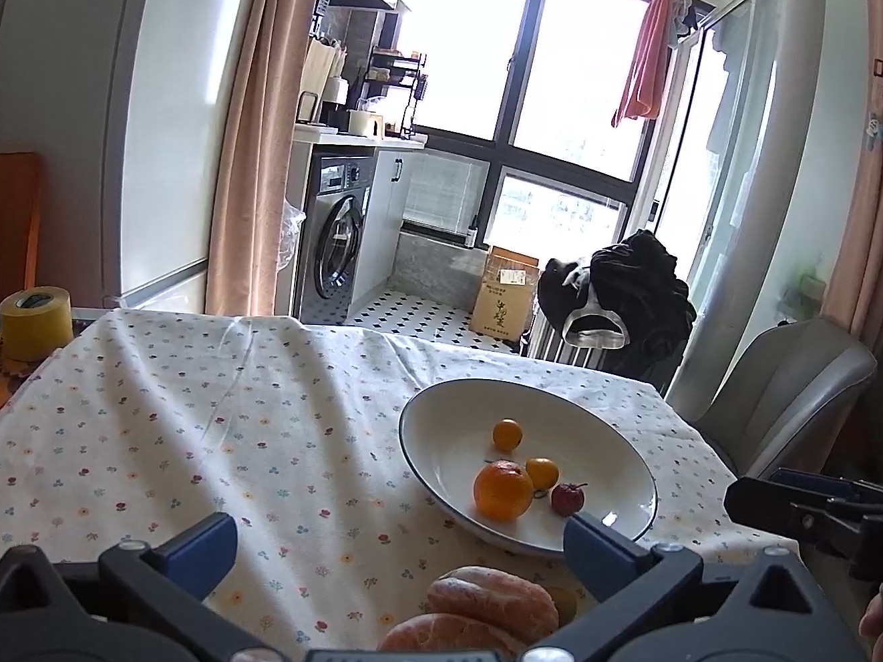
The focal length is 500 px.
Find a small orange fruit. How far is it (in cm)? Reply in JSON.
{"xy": [502, 484], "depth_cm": 32.3}
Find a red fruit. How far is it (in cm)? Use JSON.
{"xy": [566, 500], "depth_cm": 34.8}
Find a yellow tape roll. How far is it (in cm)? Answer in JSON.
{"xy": [35, 319], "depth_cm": 36.9}
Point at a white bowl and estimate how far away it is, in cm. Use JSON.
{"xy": [447, 424], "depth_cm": 40.0}
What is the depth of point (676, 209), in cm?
182.6
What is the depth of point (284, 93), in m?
1.07
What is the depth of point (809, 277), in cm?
102.0
